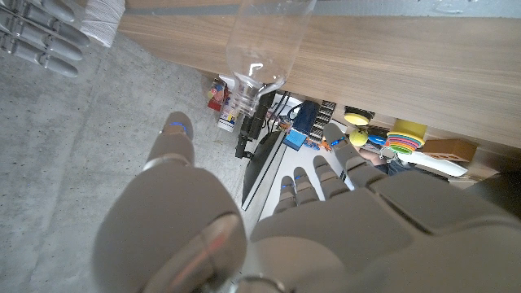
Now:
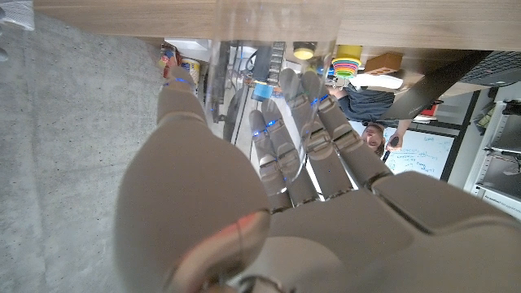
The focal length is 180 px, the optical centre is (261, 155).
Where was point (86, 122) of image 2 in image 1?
[127, 131]
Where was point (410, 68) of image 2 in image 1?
[483, 161]
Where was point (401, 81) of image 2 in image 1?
[465, 171]
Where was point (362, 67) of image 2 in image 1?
[421, 146]
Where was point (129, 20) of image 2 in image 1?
[193, 54]
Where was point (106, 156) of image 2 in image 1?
[133, 166]
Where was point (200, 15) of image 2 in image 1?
hidden
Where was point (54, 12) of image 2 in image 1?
[135, 37]
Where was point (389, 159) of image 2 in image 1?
hidden
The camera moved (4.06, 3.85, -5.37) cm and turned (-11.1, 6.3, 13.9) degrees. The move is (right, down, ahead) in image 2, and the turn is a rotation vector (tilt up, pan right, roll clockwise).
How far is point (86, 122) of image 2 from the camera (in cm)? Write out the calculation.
Match in image 1: (127, 131)
Lens distortion: small
Without the rotation = (127, 131) rotated by (11.1, -6.3, -13.9) degrees = (82, 131)
Disparity in y = 131 - 122 = 9 px, too small to triangulate
Depth ≈ 74.5 cm
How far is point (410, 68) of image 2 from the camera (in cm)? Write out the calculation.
Match in image 1: (483, 161)
Lens distortion: small, but non-square pixels can throw off triangulation
Depth ≈ 63.5 cm
